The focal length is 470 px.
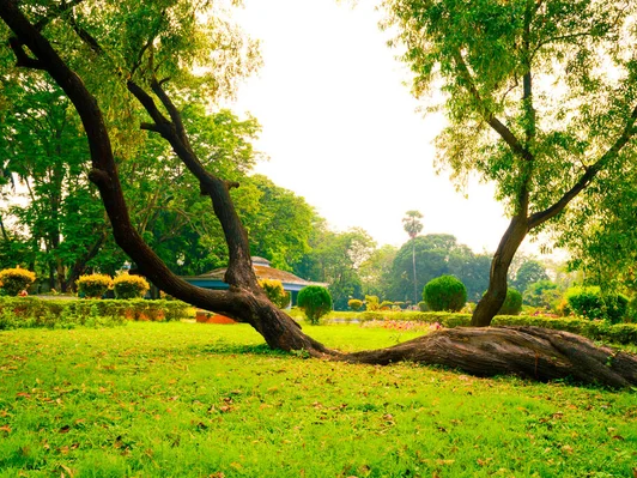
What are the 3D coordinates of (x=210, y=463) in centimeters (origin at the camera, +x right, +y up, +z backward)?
(-79, -163, -342)

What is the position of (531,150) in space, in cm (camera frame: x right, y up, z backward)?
(481, 200, -1064)

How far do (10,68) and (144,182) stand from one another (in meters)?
17.5

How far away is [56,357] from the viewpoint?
761 cm

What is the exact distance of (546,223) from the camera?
1227 cm

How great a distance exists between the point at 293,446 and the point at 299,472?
0.49m

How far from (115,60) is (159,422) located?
7.31m

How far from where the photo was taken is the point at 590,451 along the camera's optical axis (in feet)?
12.6

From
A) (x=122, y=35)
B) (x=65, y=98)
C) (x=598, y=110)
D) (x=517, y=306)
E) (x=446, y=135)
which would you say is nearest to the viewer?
(x=122, y=35)

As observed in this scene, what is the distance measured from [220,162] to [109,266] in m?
10.1

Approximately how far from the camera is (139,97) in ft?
34.3

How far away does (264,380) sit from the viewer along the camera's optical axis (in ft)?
20.4

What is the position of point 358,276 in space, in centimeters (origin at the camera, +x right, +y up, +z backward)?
(558, -518, -6549)

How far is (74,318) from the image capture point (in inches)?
590

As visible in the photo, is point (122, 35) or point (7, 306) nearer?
point (122, 35)

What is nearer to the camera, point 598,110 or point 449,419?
point 449,419

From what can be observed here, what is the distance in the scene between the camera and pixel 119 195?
8.06 meters

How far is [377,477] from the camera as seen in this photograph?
3.31 metres

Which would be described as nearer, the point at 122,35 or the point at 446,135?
the point at 122,35

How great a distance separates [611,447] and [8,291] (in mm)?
22058

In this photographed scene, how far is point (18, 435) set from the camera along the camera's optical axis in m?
3.80

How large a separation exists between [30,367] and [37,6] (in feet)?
22.5

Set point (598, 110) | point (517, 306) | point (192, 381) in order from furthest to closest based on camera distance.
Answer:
point (517, 306), point (598, 110), point (192, 381)
